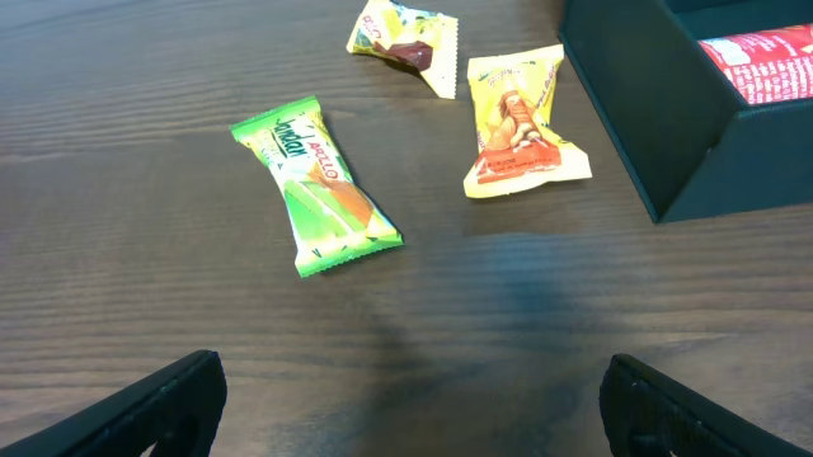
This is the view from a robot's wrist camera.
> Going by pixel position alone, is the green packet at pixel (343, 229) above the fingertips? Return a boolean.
True
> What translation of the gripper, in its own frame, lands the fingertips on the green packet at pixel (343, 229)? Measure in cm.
3.3 left, 2.1 down and 12.0 forward
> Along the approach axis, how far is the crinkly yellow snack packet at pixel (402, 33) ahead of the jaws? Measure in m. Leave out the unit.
0.252
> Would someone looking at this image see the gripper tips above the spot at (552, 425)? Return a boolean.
True
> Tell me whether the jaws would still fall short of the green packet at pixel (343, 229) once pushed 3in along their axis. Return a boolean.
True
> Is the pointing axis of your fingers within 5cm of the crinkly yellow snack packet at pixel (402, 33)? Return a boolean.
False
